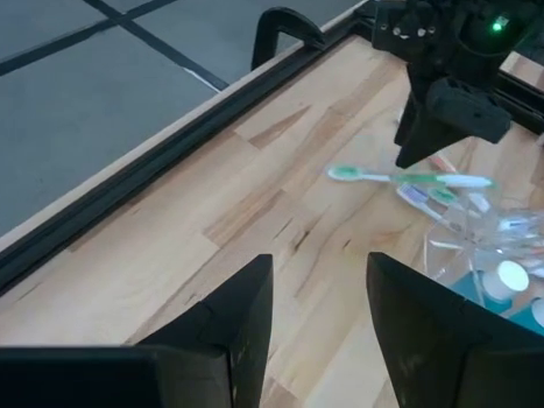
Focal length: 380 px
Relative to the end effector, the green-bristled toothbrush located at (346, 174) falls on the right.
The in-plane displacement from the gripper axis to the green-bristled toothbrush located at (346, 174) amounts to 5 centimeters right and 6 centimeters down.
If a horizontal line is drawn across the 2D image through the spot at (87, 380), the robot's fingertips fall above it.
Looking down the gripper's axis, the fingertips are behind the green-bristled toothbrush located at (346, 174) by 30 centimeters.
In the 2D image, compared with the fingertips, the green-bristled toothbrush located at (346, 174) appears higher.
